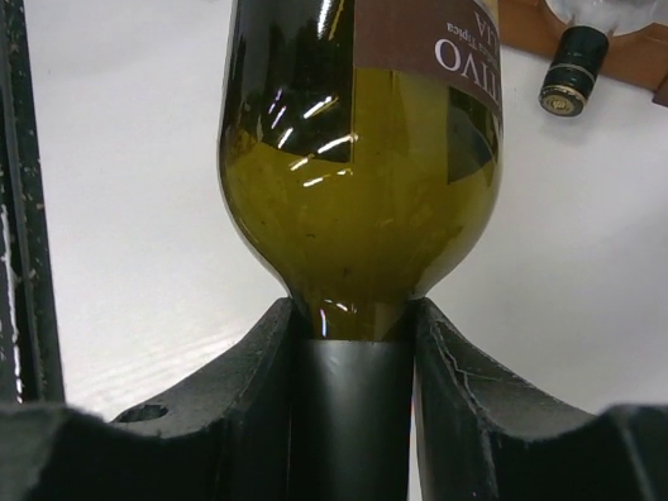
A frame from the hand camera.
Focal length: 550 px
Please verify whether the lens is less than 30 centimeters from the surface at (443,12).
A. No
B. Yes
B

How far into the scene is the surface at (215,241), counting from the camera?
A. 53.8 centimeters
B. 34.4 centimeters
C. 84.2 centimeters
B

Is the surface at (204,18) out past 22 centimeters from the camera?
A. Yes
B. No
A

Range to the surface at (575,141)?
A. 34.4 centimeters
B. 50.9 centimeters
A

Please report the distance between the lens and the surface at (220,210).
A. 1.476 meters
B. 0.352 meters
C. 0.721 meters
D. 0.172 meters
B

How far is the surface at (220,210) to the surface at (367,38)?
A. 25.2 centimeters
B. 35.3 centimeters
A

